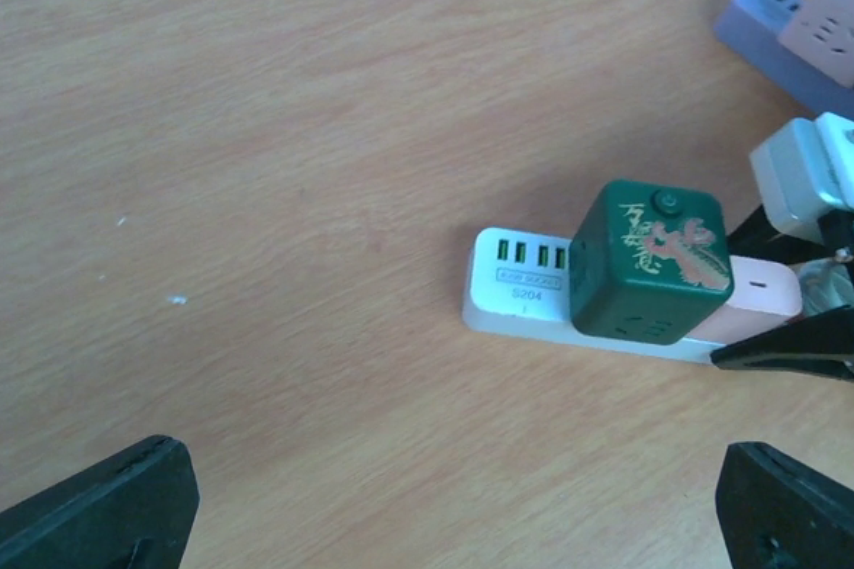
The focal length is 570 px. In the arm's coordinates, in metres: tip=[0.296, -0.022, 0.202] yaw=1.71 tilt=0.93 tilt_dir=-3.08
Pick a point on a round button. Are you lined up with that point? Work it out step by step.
Round button: at (666, 202)
Spot straight below the gripper: (413, 528)
Error right in the picture ≈ 0.101 m
Error up in the picture ≈ 0.128 m
Picture right, in the arm's axes = (cos(yaw), sin(yaw)) = (cos(1.71), sin(1.71)) = (-0.139, 0.990)
Picture up, in the arm's axes = (-sin(yaw), cos(yaw)) = (-0.990, -0.139)
Move = error right × picture right + error up × picture up = 0.101 × (-0.139, 0.990) + 0.128 × (-0.990, -0.139) = (-0.141, 0.082) m
Target = tip + move = (0.296, -0.022) + (-0.141, 0.082) = (0.155, 0.060) m
Distance to move = √((-0.141)² + 0.082²) = 0.163 m
Lined up (within 0.02 m)? 0.163 ≥ 0.02, so no
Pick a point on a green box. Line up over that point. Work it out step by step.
Green box: at (650, 248)
Spot straight below the gripper: (413, 528)
Error right in the picture ≈ 0.091 m
Error up in the picture ≈ 0.105 m
Picture right, in the arm's axes = (cos(yaw), sin(yaw)) = (cos(1.71), sin(1.71)) = (-0.139, 0.990)
Picture up, in the arm's axes = (-sin(yaw), cos(yaw)) = (-0.990, -0.139)
Move = error right × picture right + error up × picture up = 0.091 × (-0.139, 0.990) + 0.105 × (-0.990, -0.139) = (-0.117, 0.075) m
Target = tip + move = (0.296, -0.022) + (-0.117, 0.075) = (0.179, 0.053) m
Distance to move = √((-0.117)² + 0.075²) = 0.139 m
Lined up before the move (within 0.02 m)? 0.139 ≥ 0.02, so no
